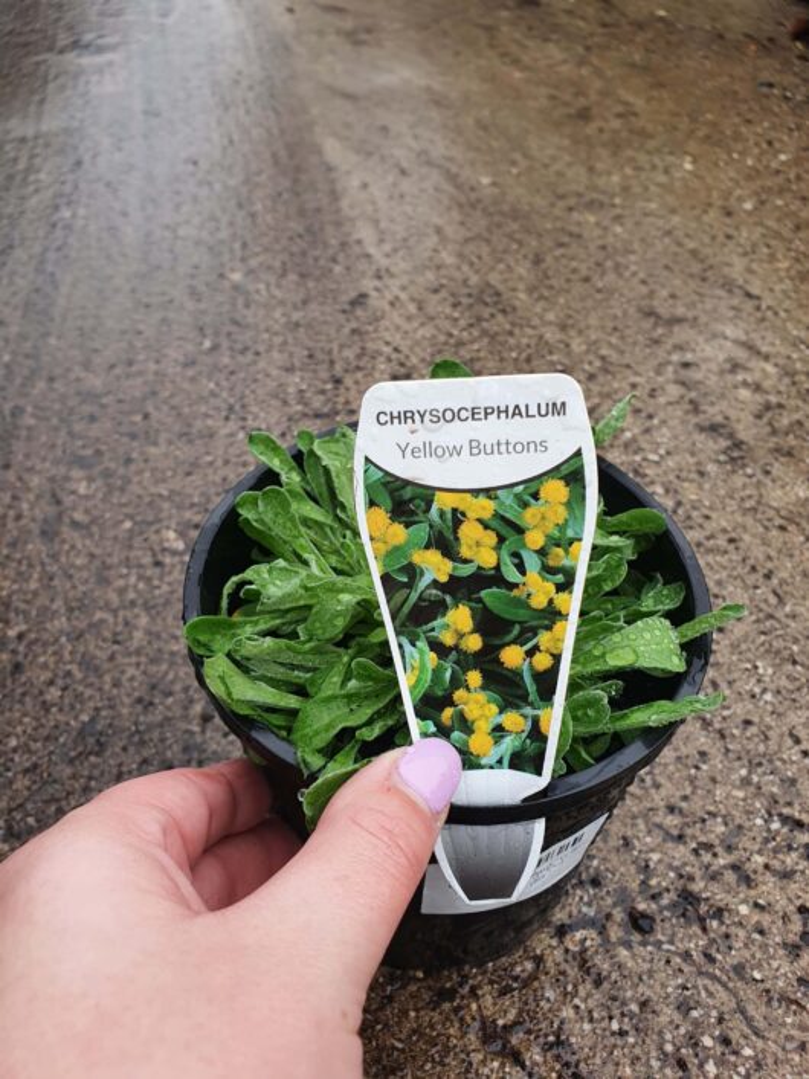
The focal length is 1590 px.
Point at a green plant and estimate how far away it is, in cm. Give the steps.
Location: (341, 635)
Edges: (194, 621), (734, 617)
Span in pixels = sqrt((734 - 194)^2 + (621 - 617)^2) = 540 px
True span: about 13.7 cm
Depth = focal length * true span / span in pixels = 1590 * 13.7 / 540 = 40.3 cm
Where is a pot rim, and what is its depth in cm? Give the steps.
Location: (554, 789)
Edges: (183, 620), (692, 693)
Span in pixels = sqrt((692 - 183)^2 + (693 - 620)^2) = 514 px
True span: about 12.7 cm
Depth = focal length * true span / span in pixels = 1590 * 12.7 / 514 = 39.3 cm
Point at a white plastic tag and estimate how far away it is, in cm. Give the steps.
Location: (483, 580)
Edges: (469, 379), (501, 896)
Span in pixels = sqrt((501 - 469)^2 + (896 - 379)^2) = 518 px
True span: about 12.5 cm
Depth = focal length * true span / span in pixels = 1590 * 12.5 / 518 = 38.4 cm
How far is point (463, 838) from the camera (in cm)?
38.7
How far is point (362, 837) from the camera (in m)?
0.354
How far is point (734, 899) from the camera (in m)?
0.516
